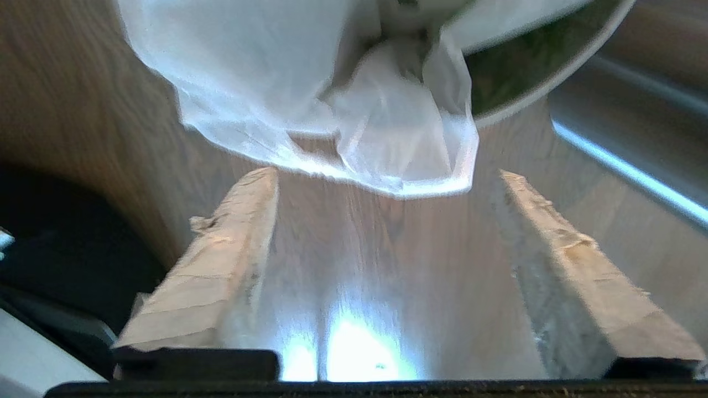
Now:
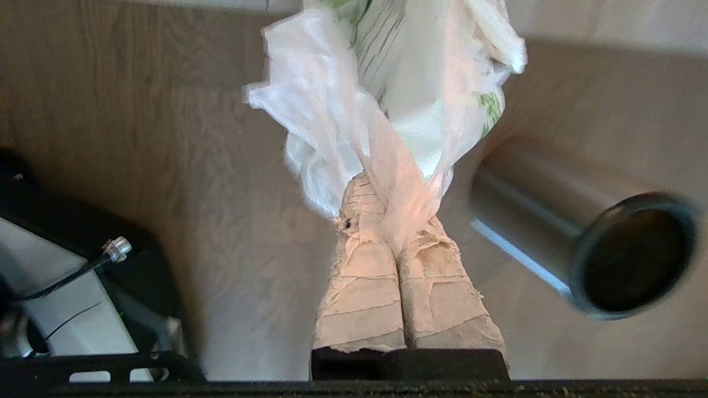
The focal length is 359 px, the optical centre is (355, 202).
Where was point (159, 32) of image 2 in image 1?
out of view
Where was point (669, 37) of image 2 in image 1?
out of view
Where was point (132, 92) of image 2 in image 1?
out of view
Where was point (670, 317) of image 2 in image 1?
out of view
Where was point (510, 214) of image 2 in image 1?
[640, 115]
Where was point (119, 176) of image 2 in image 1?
[18, 111]
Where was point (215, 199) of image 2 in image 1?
[170, 131]
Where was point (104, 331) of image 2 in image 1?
[19, 349]
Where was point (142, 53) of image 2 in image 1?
out of view
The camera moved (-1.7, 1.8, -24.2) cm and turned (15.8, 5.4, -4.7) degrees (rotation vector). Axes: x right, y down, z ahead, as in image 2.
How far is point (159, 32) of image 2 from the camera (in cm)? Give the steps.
Same point in image 1: out of view, so can't triangulate
Depth by eye: about 59.1 cm
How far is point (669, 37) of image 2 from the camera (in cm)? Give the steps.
Same point in image 1: out of view, so can't triangulate
Depth by eye: about 77.6 cm
